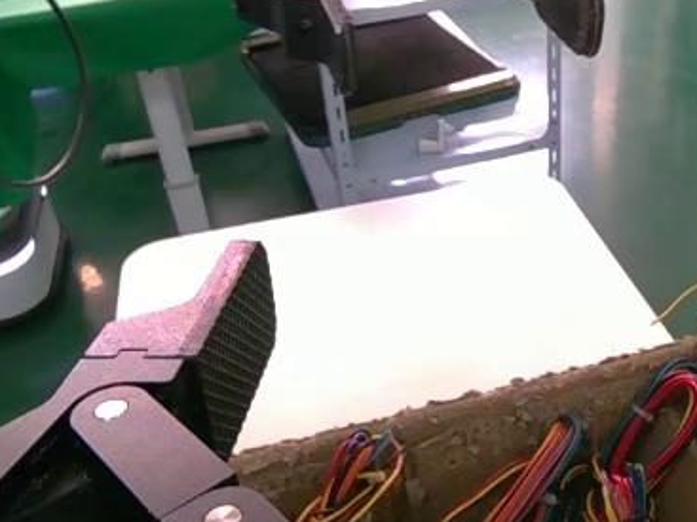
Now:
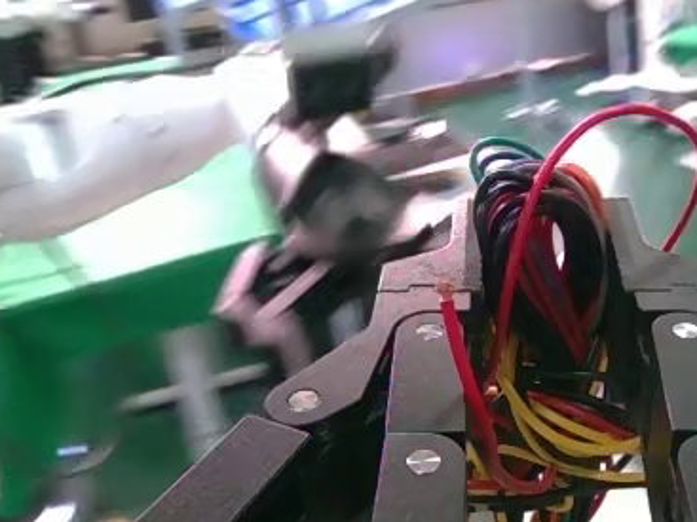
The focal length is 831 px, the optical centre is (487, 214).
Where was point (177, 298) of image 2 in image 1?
[152, 37]
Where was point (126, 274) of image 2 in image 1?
[95, 3]
